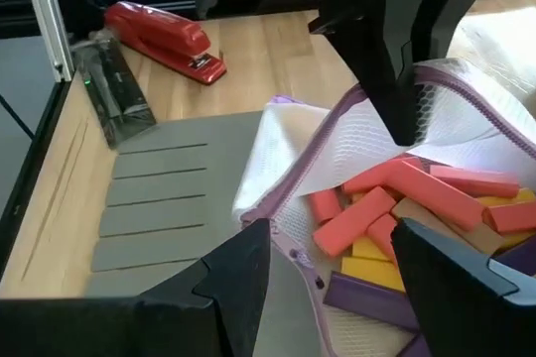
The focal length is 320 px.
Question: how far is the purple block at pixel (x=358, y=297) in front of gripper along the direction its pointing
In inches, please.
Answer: I'd say 4 inches.

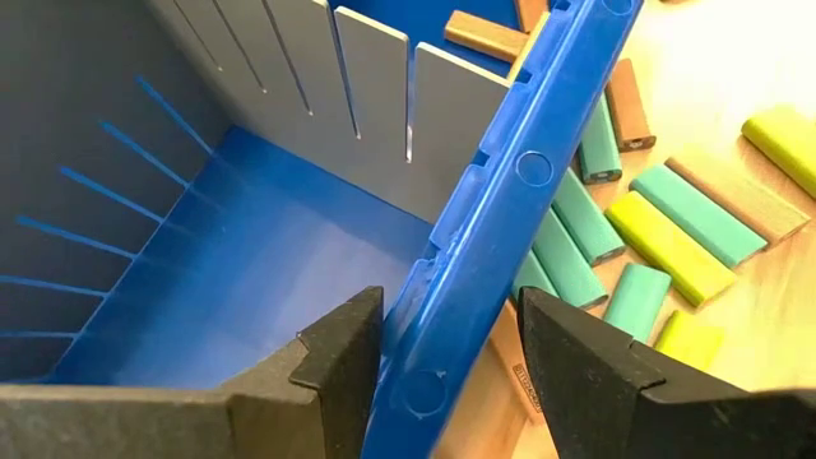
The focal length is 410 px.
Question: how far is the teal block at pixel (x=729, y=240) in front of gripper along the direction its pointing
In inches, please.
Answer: I'd say 5 inches.

